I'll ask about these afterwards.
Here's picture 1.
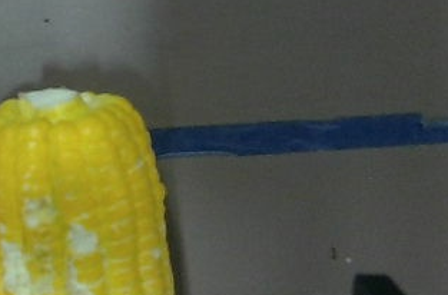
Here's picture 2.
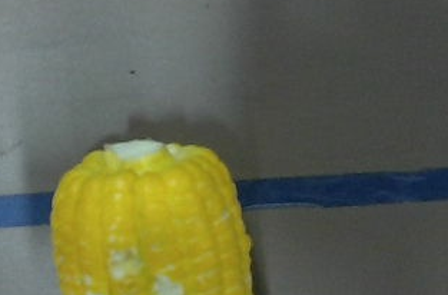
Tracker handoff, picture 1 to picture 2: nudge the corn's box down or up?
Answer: down
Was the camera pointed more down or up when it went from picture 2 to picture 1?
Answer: down
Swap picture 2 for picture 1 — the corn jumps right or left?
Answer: left
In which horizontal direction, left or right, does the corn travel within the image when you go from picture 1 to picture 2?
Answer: right
